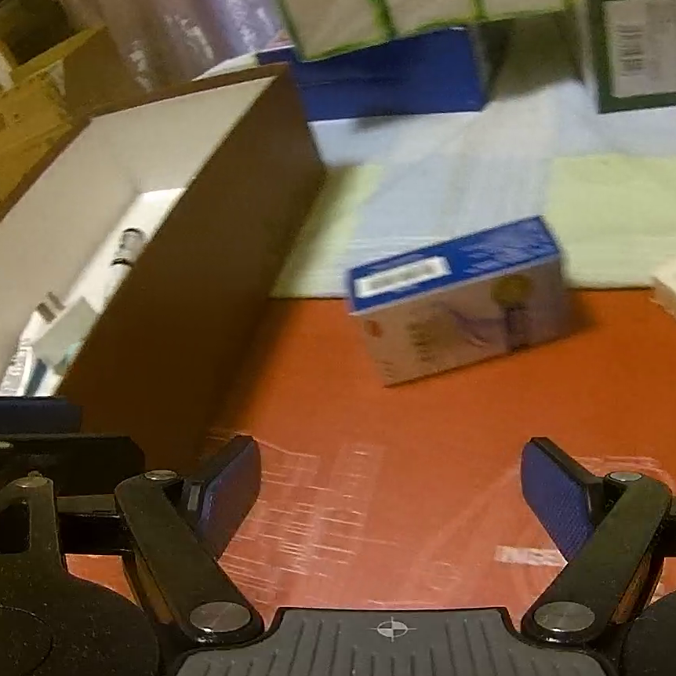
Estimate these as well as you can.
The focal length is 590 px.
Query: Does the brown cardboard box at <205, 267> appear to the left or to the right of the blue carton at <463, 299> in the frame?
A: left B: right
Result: A
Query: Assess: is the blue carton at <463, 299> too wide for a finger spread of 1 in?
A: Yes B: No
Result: A
